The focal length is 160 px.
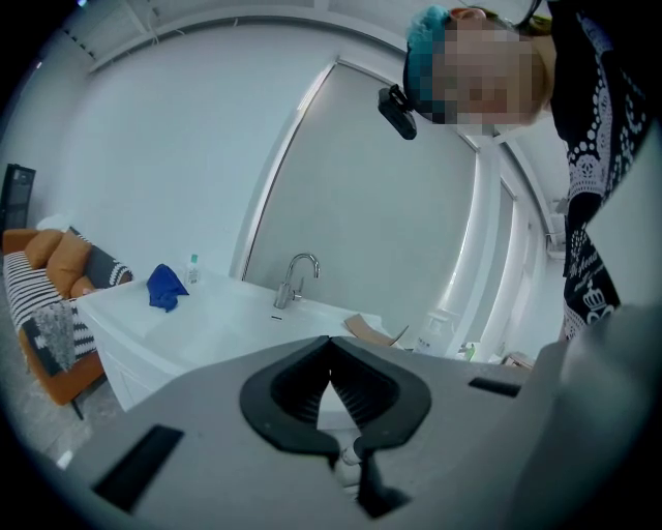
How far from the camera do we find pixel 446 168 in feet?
3.298

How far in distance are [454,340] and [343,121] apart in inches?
72.49

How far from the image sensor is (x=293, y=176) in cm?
80.6

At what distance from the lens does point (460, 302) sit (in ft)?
3.428

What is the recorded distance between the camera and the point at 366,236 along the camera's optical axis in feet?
3.063

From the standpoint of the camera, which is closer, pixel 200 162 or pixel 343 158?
pixel 200 162

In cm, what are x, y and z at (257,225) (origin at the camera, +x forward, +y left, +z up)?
(79.6, 38.9, 19.9)

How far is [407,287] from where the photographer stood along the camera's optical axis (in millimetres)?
1050

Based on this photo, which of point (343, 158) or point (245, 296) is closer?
point (245, 296)

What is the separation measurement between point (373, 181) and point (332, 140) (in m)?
0.365

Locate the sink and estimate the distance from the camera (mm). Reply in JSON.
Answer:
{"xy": [223, 323], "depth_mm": 419}

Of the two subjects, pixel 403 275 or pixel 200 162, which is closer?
pixel 200 162

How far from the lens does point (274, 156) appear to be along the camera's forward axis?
2.283ft

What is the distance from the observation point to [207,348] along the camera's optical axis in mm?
297

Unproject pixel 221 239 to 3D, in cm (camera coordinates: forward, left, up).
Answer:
(61.3, 47.4, 9.8)

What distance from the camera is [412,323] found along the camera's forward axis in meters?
1.113

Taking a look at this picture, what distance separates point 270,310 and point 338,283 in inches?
17.90

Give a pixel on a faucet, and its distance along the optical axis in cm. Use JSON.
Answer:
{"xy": [281, 296], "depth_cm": 61.7}

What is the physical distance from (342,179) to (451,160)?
1.075 meters
